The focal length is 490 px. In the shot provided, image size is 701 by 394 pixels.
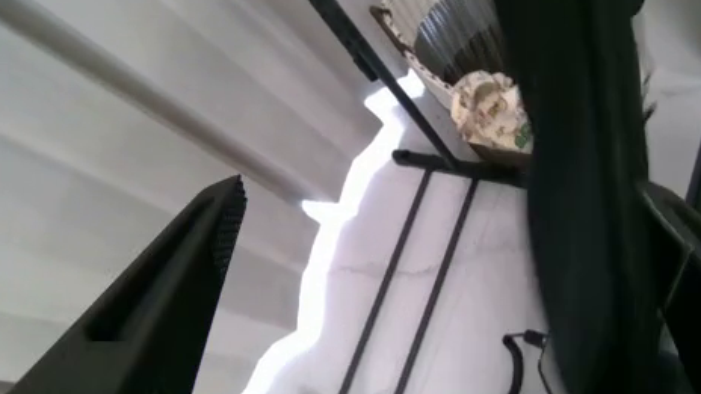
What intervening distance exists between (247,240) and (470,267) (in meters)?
0.520

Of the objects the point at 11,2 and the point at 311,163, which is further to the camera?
the point at 311,163

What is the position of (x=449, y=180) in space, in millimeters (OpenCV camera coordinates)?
(259, -42, 1257)

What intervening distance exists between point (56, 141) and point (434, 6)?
0.821 meters

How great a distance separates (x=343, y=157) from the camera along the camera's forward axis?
1.359 meters

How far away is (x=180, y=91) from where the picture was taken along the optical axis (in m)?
1.006

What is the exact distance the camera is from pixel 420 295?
1.162 m

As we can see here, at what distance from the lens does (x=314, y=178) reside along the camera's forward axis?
1320mm

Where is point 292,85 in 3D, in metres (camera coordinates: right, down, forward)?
(-0.133, -0.262, 1.177)

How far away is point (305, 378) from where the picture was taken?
122.2cm

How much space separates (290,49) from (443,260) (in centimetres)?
61.0

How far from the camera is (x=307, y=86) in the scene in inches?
47.50

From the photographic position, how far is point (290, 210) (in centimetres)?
126.4

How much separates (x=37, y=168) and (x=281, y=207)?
0.544 meters

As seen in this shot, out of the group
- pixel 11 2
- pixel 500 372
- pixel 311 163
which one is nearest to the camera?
pixel 11 2

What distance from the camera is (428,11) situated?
113.5 cm

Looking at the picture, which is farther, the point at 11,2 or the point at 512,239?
the point at 512,239

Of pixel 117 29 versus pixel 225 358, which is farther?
pixel 225 358

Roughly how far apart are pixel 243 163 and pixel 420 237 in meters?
0.463

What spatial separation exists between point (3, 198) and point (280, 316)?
24.70 inches

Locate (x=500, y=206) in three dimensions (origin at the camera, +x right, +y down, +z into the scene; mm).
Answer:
(364, 23, 1157)

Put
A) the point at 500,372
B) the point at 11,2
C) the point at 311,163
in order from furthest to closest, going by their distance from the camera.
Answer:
1. the point at 311,163
2. the point at 500,372
3. the point at 11,2

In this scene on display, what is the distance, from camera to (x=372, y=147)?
4.490 ft
